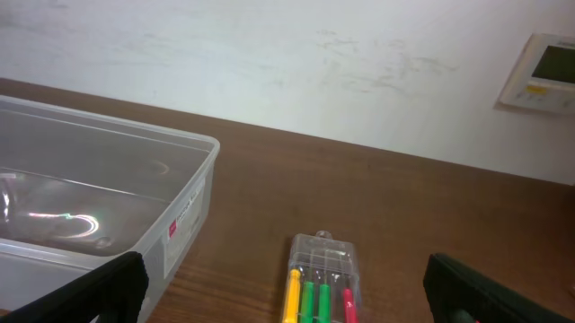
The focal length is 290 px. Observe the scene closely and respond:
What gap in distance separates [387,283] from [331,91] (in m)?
0.38

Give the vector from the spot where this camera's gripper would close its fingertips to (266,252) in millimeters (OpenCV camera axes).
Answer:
(-20, 68, 229)

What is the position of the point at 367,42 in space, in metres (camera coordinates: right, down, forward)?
(0.150, -0.216, 0.530)

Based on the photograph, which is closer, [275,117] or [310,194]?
[310,194]

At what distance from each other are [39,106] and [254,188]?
28.0cm

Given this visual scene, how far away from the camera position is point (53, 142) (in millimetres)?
354

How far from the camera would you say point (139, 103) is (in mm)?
634

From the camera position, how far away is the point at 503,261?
1.206ft

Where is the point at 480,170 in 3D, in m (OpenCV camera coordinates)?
(0.406, 0.020, 0.601)

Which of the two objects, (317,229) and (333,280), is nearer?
(333,280)

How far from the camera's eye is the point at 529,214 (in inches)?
18.81

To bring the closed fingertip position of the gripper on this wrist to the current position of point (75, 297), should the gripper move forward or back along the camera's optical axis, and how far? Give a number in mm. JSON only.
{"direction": "back", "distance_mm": 30}

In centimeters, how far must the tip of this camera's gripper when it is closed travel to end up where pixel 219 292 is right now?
20.9

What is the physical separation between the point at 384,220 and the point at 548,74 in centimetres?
40.8

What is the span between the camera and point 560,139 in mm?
561

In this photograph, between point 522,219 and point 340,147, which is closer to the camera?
point 522,219

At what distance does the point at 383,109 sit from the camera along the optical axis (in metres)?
0.58

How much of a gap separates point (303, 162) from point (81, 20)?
0.53 metres

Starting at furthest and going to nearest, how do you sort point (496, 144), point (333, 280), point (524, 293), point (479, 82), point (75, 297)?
point (496, 144)
point (479, 82)
point (524, 293)
point (333, 280)
point (75, 297)

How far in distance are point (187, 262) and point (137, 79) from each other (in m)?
0.47

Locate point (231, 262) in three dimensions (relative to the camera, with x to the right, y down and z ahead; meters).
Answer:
(-0.056, 0.107, 0.305)

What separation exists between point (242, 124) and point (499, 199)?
0.50m

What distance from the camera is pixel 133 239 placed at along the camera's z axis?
1.021ft

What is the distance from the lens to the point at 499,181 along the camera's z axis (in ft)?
1.87

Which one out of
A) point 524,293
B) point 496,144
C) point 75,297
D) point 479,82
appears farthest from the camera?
point 496,144

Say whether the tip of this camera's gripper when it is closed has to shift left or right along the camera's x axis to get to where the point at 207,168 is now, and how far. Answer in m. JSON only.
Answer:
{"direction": "left", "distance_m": 0.073}

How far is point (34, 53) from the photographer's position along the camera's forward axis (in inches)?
24.19
